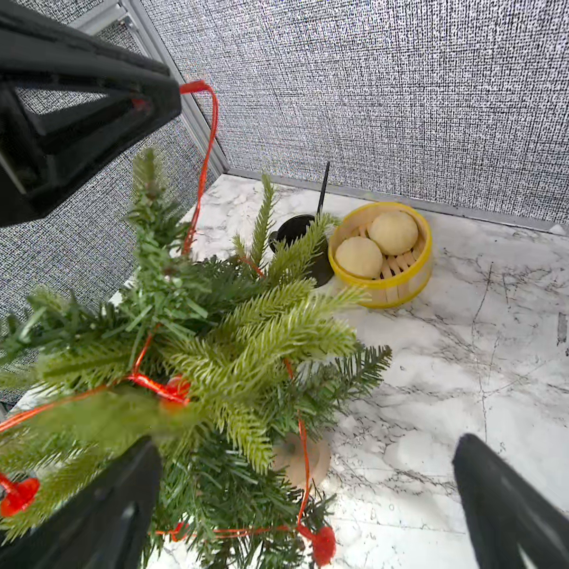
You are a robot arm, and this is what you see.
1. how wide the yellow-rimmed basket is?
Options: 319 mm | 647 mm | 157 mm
157 mm
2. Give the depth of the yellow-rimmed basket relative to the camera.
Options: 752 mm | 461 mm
461 mm
